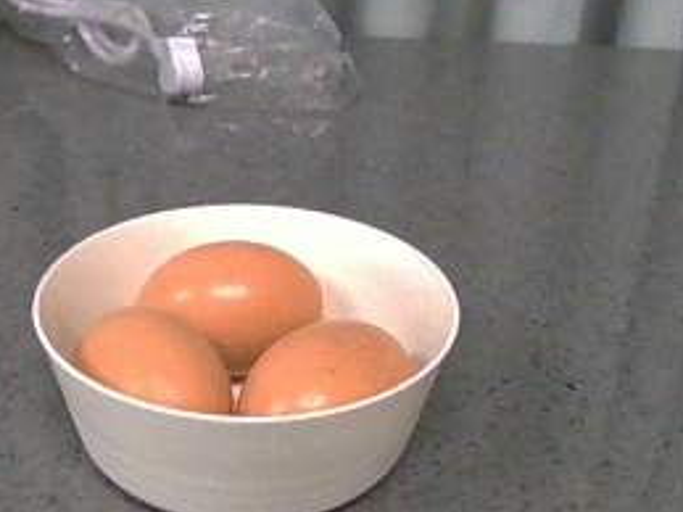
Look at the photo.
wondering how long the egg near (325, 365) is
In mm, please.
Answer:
44 mm
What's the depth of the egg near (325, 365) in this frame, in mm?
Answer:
271 mm
